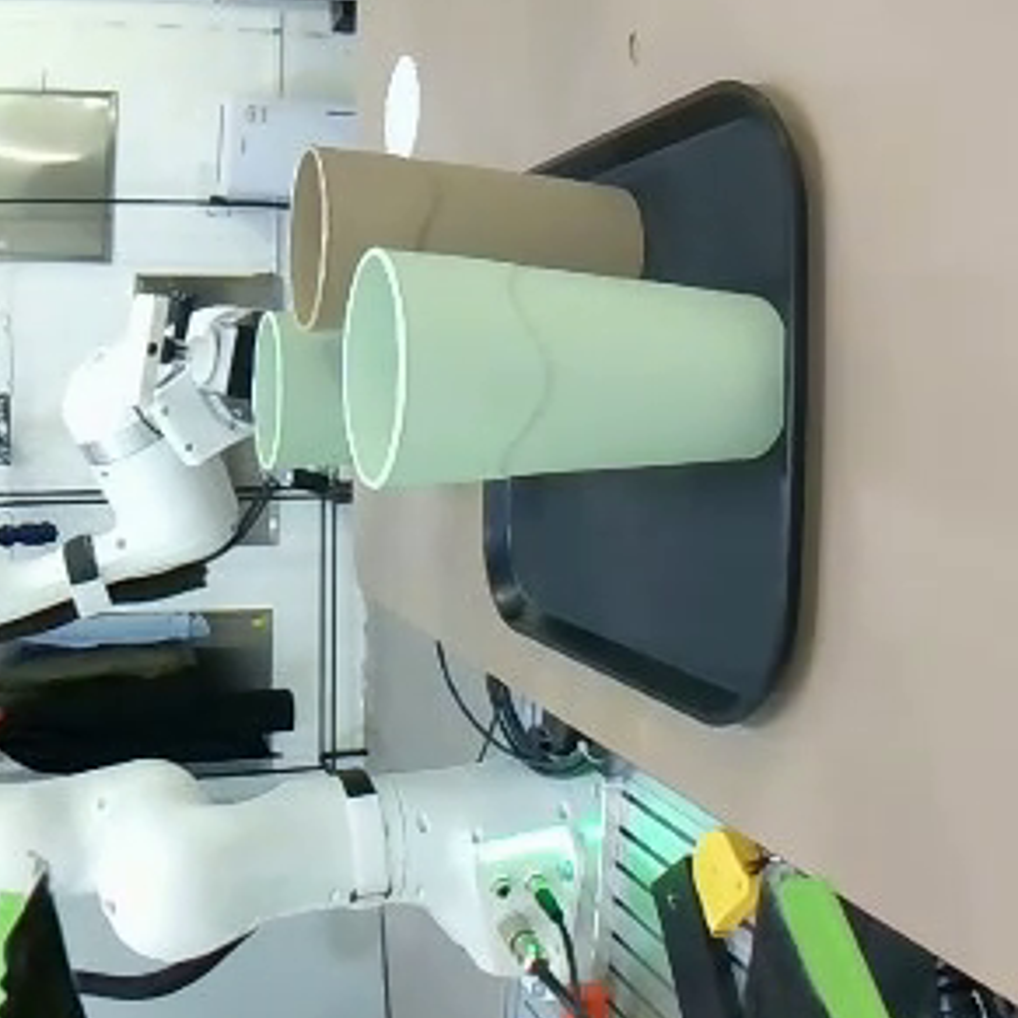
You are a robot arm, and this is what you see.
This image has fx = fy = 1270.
depth of the tan cup @ (358, 201) (metres) = 0.538
the mint cup @ (491, 369) actual length (metres) = 0.170
the mint cup @ (491, 369) ↔ the tray @ (652, 575) distance (metres) = 0.199
farther from viewpoint the mint cup @ (491, 369) vs the tray @ (652, 575) = tray
